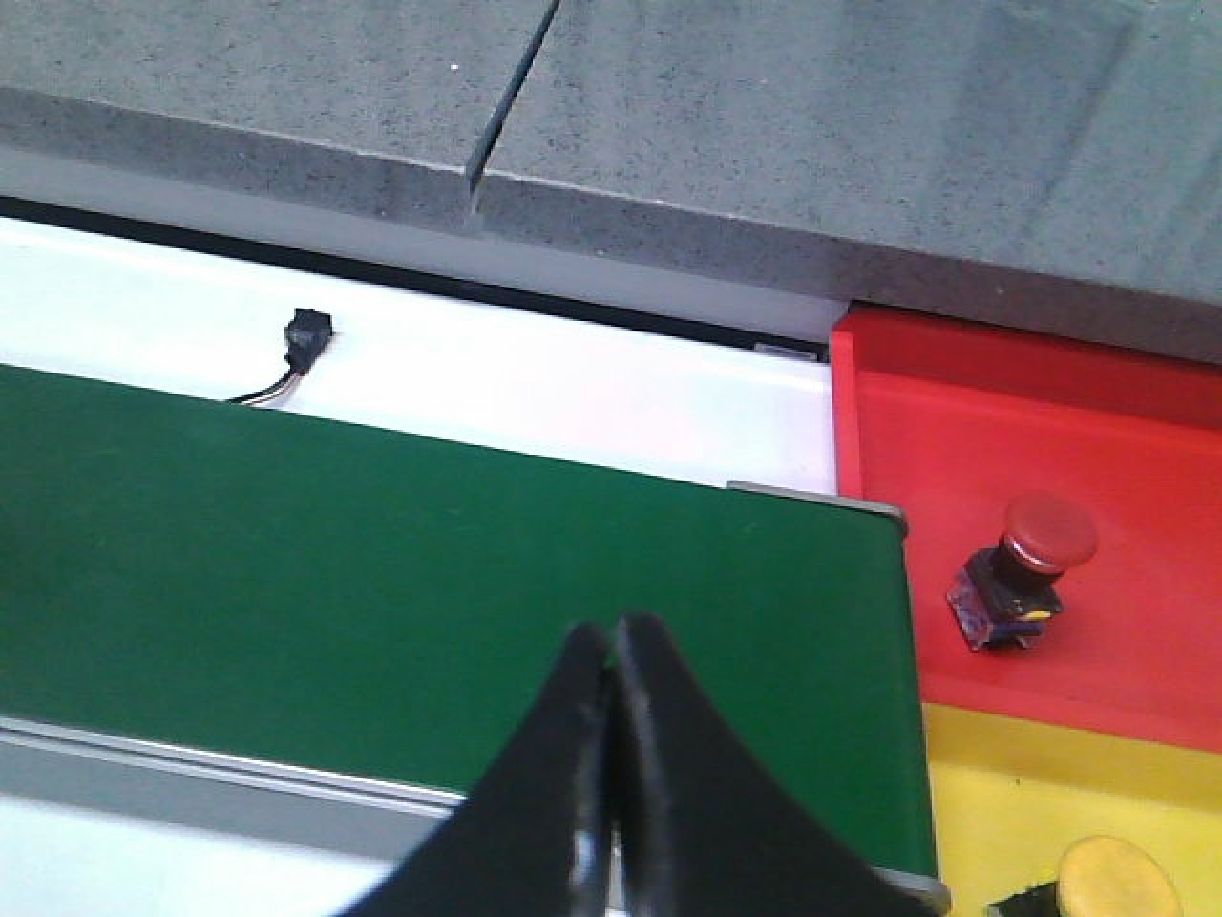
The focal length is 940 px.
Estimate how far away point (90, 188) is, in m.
0.561
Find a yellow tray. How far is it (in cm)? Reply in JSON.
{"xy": [1024, 788], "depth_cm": 39.7}
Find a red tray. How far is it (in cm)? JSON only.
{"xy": [961, 415], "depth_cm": 55.0}
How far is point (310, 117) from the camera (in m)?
0.517
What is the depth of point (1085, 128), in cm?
61.2
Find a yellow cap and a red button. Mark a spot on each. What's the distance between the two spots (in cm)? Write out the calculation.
Yellow cap: at (1110, 877), depth ≈ 29.9 cm
Red button: at (1051, 533), depth ≈ 39.6 cm
Gap across the image ≈ 10.2 cm
Depth gap = 39.6 - 29.9 = 9.7 cm
Distance = √(gap across the image² + depth gap²) = √(10.2² + 9.7²) = 14.1 cm
